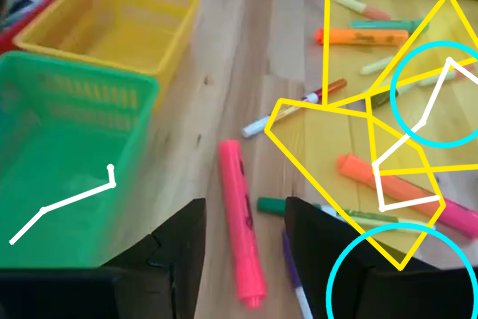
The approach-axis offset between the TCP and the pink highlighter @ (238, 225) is 7.0 cm.
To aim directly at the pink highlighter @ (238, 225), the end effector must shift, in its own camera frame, down.
